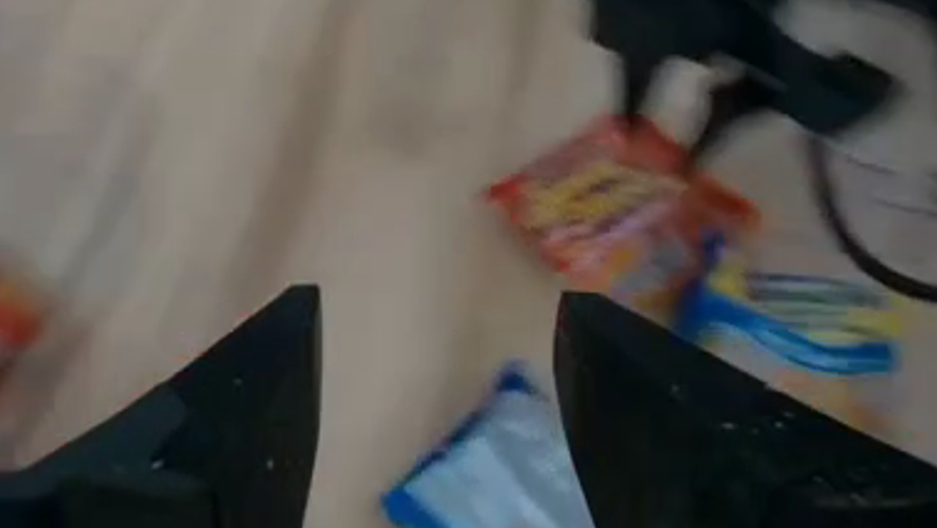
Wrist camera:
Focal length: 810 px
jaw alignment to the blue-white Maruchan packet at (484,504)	1.6 in right; 8.8 in down
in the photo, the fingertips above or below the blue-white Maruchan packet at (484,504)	above
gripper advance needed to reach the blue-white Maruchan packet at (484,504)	8.7 in
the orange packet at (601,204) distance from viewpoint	20.3 in
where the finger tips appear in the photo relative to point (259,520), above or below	above
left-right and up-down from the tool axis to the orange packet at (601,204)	5.2 in right; 5.1 in down
